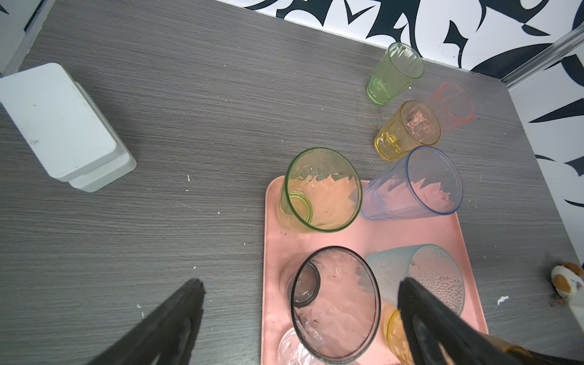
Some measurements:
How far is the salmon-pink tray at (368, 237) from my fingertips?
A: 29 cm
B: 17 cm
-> A: 29 cm
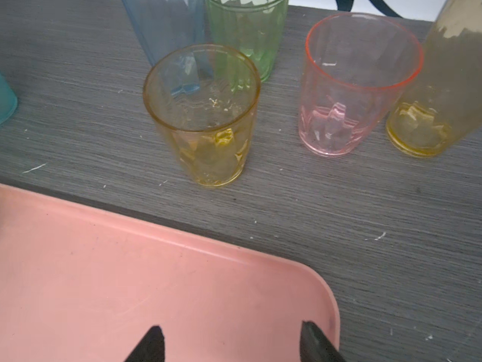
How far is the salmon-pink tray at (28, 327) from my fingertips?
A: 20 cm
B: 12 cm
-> A: 20 cm
